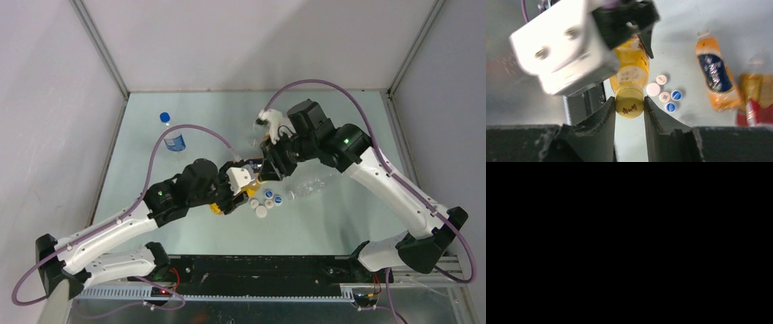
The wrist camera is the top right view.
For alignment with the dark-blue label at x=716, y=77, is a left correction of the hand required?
No
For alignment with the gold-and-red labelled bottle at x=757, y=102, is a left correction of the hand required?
No
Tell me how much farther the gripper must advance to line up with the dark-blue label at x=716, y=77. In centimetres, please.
14.9
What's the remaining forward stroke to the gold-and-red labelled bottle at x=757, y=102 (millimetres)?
93
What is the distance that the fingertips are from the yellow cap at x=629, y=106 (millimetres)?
15
